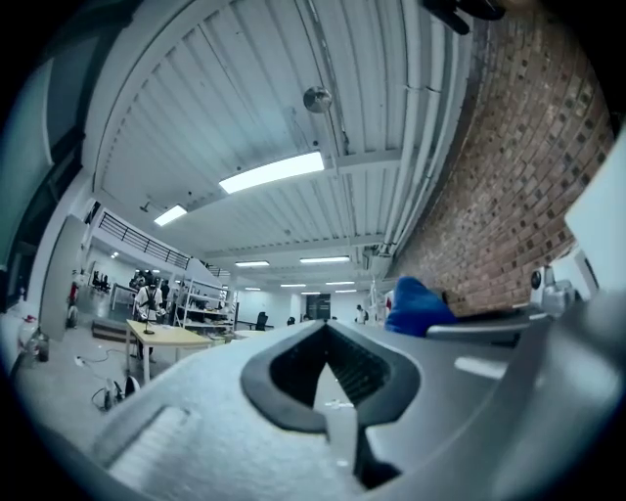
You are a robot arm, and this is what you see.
From the camera, how far is the surface at (334, 174) in m?
Answer: 1.46
Estimate how far from the lens the surface at (414, 272) is. Report lengths in m.
Answer: 2.21
What's the z-distance of the surface at (242, 157) from the camera in m?
Answer: 1.42
What is the Euclidean distance between the surface at (334, 174) and the surface at (414, 272) in m?
Answer: 2.03
Looking at this photo, what's the depth of the surface at (360, 242) in m?
Answer: 3.05
closest to cam between the surface at (380, 136) and the surface at (285, 197)?
Answer: surface at (380, 136)
